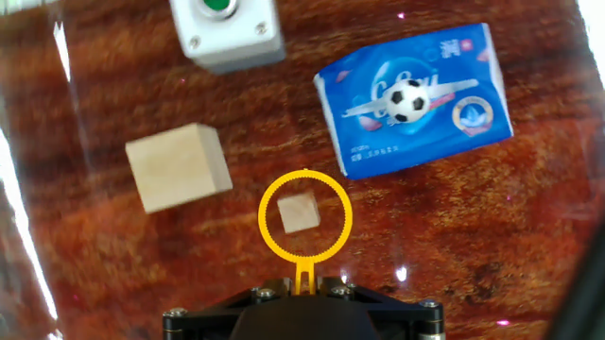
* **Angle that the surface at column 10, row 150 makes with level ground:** 0 deg
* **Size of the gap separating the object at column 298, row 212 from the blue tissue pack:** 3.3cm
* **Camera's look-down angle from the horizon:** 86 deg
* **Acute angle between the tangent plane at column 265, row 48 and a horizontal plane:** 90 deg
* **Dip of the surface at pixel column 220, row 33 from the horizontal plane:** 3 deg
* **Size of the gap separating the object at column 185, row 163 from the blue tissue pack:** 9.8cm
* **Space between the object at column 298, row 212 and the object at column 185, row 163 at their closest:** 4.5cm
